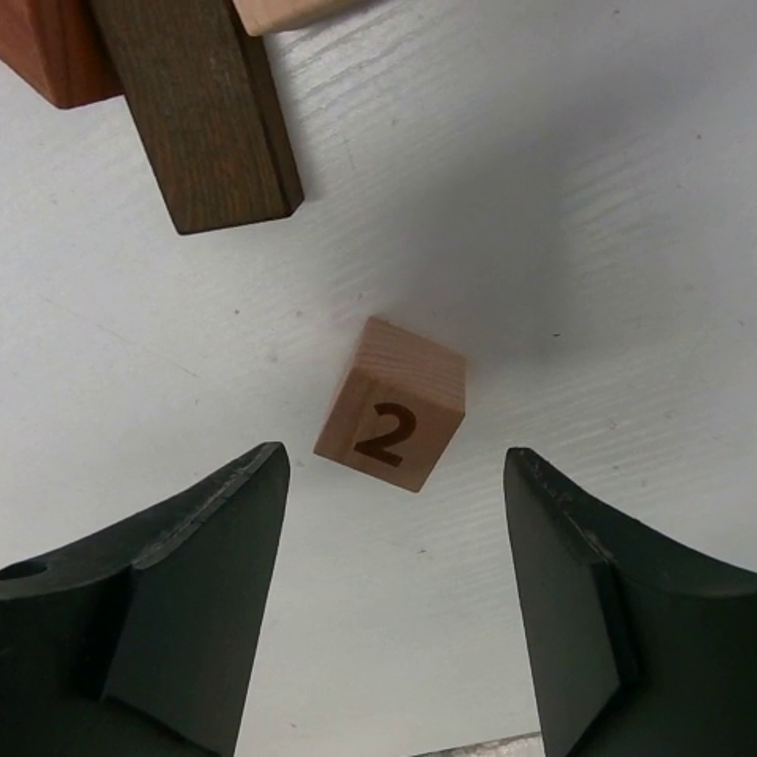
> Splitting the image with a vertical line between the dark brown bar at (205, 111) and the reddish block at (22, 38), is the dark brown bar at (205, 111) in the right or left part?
right
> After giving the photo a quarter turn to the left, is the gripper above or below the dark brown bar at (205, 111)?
above
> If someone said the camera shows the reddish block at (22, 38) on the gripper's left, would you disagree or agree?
agree
